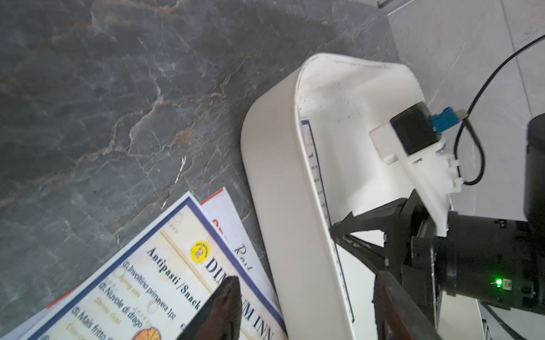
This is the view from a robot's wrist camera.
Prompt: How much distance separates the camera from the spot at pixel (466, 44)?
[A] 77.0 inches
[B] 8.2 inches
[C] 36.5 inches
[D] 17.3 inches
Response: [D]

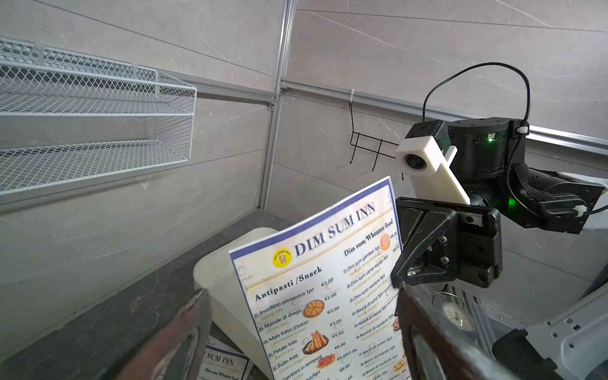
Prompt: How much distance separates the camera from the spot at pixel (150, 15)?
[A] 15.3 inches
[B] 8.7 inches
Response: [A]

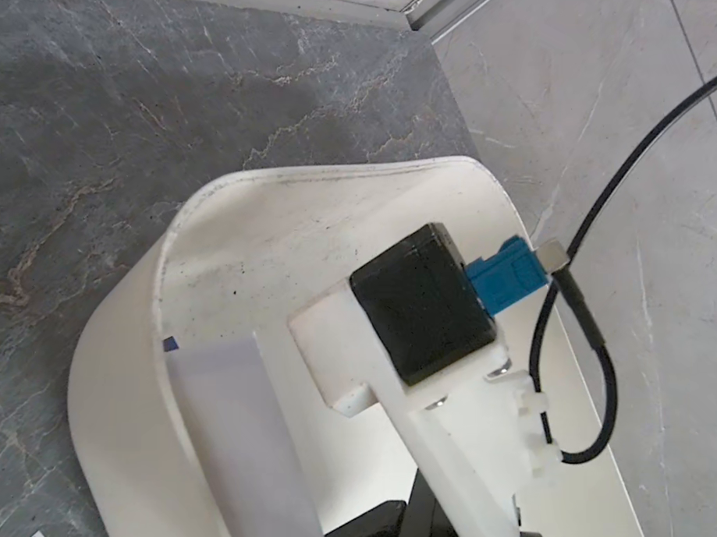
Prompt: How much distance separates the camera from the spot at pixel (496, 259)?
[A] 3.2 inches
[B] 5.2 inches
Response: [B]

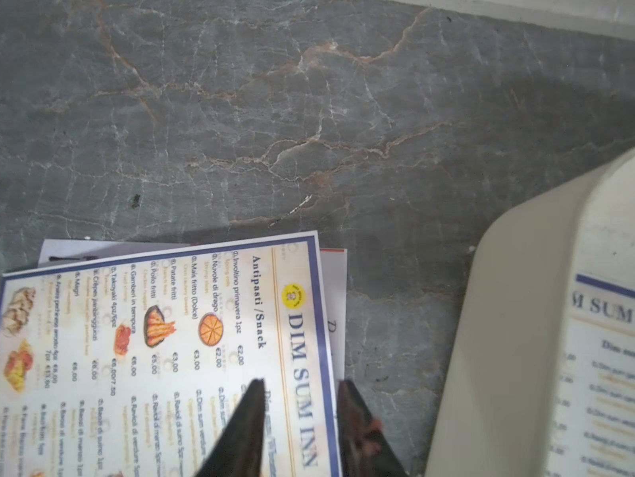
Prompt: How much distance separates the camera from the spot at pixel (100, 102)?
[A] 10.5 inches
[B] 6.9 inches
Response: [B]

